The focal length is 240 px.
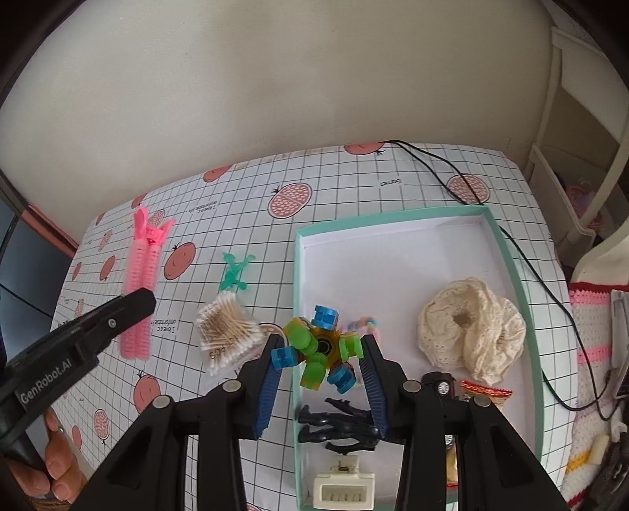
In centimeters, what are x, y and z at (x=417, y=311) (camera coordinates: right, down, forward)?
(9.7, 3.4, 22.4)

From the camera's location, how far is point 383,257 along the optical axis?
0.847 ft

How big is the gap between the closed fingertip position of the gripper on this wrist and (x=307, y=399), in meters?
0.115

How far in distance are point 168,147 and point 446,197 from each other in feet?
1.951

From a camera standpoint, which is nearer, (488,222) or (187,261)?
(488,222)

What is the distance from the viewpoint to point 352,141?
1.366 ft

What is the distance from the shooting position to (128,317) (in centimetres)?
10.9

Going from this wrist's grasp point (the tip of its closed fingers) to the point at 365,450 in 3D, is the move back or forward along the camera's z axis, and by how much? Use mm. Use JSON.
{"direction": "forward", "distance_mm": 36}

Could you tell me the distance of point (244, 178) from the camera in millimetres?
394

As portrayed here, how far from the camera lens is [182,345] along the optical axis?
27.2 centimetres

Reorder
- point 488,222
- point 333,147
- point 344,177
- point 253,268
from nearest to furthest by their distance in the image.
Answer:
1. point 488,222
2. point 253,268
3. point 344,177
4. point 333,147

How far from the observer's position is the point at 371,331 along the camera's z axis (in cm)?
19.1

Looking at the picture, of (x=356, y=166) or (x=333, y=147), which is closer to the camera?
(x=356, y=166)

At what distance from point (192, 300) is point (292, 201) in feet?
0.652

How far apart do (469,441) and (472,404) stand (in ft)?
0.049

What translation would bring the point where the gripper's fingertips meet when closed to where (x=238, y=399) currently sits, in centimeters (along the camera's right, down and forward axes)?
(-2.8, 0.4, -5.9)

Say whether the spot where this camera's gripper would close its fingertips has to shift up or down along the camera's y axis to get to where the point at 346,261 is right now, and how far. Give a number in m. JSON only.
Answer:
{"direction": "up", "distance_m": 0.054}

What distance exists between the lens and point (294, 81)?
1.027ft

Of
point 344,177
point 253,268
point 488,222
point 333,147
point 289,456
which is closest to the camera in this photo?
point 289,456

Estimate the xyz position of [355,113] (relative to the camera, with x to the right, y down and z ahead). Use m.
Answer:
(0.066, -0.295, 0.360)

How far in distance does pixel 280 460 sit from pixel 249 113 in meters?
0.539

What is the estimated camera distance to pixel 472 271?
0.225m

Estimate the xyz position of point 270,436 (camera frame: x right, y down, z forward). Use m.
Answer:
(-0.048, 0.161, 0.202)

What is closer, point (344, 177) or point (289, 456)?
point (289, 456)

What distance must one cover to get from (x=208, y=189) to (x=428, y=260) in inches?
15.72

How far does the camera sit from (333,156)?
14.14 inches

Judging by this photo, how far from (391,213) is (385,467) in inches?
10.14
